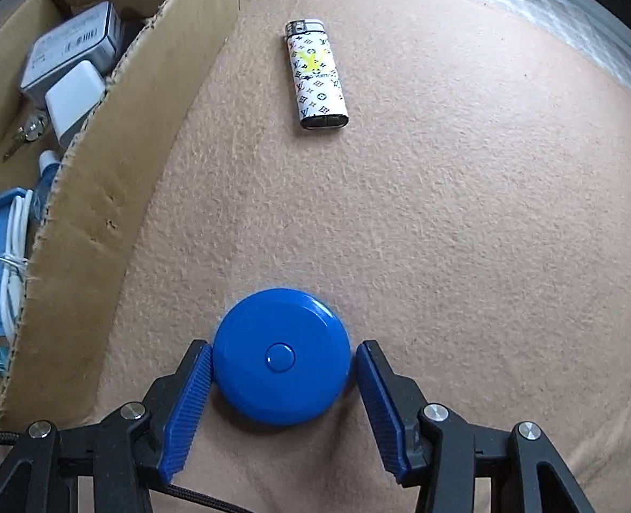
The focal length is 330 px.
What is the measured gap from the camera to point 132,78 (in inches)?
3.38

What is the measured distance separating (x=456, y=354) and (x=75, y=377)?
0.496 feet

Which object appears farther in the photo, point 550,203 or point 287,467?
point 550,203

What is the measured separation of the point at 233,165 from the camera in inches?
5.64

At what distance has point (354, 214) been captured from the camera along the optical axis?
0.140 metres

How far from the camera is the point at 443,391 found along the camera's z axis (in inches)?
4.81

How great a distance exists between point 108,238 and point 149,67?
6.5cm

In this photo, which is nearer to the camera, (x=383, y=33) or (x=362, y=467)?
(x=362, y=467)

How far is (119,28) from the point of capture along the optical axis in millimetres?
151

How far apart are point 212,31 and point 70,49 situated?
91 mm

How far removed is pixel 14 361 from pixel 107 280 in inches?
2.20

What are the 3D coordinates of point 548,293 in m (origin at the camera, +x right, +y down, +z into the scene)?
(0.117, 0.017, 0.135)

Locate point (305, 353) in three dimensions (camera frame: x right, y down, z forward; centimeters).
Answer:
(-0.3, 3.2, 10.7)

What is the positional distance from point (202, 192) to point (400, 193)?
8.8cm

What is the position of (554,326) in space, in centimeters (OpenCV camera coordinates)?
(12.0, 3.3, 13.1)

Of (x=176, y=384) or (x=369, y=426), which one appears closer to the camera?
(x=176, y=384)

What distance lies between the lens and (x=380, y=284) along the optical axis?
0.132 metres

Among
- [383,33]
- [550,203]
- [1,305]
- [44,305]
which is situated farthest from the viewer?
[383,33]

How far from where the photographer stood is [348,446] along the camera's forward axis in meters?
0.115

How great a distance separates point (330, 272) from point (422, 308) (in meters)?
0.041

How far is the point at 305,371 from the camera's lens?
0.106m

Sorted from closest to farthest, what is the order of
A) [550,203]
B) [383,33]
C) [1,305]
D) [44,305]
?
[44,305], [1,305], [550,203], [383,33]

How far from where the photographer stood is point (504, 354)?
0.127 metres
